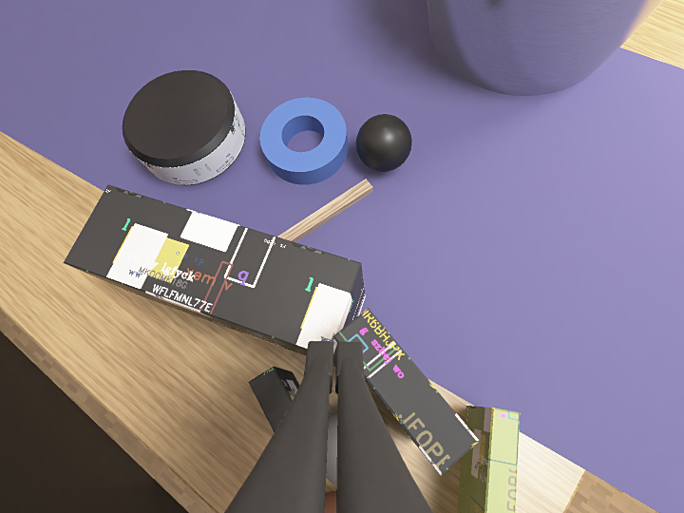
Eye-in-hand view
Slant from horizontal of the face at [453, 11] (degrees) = 83
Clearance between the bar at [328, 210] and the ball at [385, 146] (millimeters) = 8
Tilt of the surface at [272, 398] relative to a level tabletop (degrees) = 0
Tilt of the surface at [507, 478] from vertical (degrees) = 90
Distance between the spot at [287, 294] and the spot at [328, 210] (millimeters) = 106
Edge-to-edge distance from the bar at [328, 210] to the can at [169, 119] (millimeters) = 72
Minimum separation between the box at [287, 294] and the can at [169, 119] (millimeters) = 38
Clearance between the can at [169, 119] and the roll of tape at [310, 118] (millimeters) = 17
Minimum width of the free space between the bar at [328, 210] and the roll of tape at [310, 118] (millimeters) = 21
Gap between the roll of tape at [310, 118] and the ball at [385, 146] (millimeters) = 8
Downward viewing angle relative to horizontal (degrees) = 71
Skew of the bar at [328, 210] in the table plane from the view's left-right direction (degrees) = 34
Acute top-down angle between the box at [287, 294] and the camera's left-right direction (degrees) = 19
